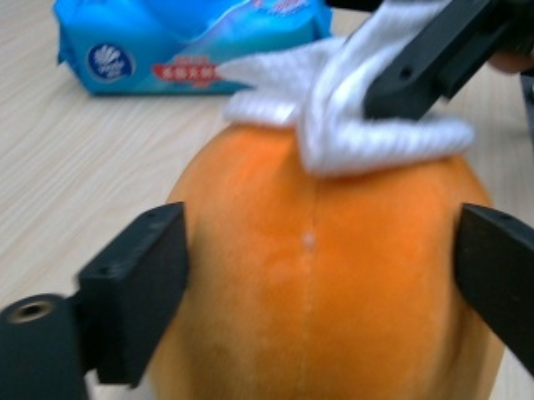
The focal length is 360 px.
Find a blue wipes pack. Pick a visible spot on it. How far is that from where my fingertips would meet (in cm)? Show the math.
Where the fingertips would meet: at (319, 224), depth ≈ 11.4 cm
Blue wipes pack: at (187, 40), depth ≈ 25.9 cm
Forward = object depth - fingertip depth = 25.9 - 11.4 = 14.5 cm
Right of the fingertips ≈ -8.2 cm
Down from the fingertips ≈ -12.2 cm
Straight-line distance = √(forward² + right² + down²) = √(14.5² + (-8.2)² + (-12.2)²) = 20.6 cm
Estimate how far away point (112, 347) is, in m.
0.063
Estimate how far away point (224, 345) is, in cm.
8.2
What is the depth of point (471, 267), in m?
0.084
